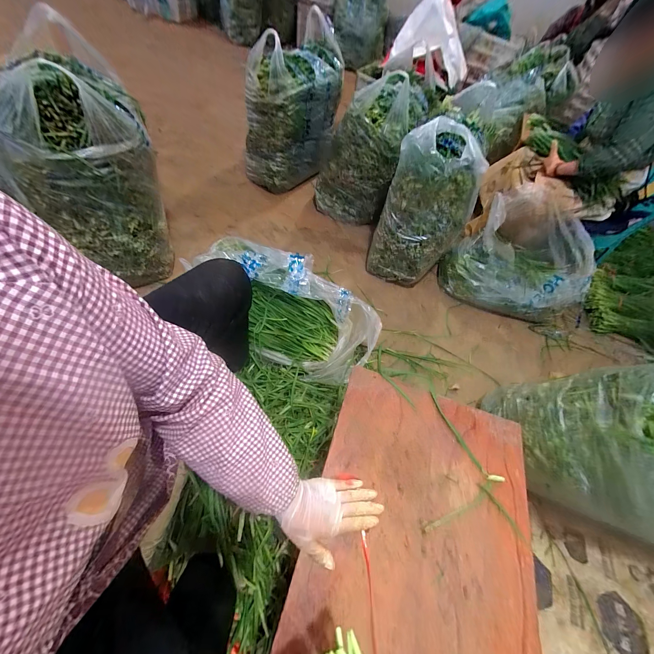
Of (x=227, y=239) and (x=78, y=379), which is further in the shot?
(x=227, y=239)

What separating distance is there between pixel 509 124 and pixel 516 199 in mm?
1430

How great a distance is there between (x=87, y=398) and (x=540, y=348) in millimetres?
1606

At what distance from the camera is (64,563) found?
8.49 inches

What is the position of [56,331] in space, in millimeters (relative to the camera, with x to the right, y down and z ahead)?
(-183, 3, 187)

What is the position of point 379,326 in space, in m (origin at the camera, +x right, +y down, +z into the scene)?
(0.168, -0.003, 0.890)

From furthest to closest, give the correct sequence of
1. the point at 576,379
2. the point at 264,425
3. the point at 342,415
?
the point at 576,379
the point at 342,415
the point at 264,425

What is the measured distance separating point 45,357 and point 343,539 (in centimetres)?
47.0

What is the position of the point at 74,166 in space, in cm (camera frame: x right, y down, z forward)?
(-64.8, -41.2, 70.7)

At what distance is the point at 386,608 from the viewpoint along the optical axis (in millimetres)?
414

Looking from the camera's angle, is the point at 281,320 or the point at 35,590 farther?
the point at 281,320

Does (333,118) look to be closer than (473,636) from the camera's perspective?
No

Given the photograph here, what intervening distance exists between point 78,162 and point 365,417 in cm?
94.7

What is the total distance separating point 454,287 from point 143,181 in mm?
1339

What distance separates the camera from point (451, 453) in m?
0.54

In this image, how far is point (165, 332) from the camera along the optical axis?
0.962ft

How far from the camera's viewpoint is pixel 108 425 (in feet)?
0.76

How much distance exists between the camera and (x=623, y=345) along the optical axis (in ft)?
4.59

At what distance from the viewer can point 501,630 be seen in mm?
418

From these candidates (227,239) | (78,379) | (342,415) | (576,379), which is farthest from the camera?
(227,239)

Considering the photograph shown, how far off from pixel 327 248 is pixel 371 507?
1.19m

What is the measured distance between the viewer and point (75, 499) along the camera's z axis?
0.23 metres

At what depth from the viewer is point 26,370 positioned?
0.18 meters
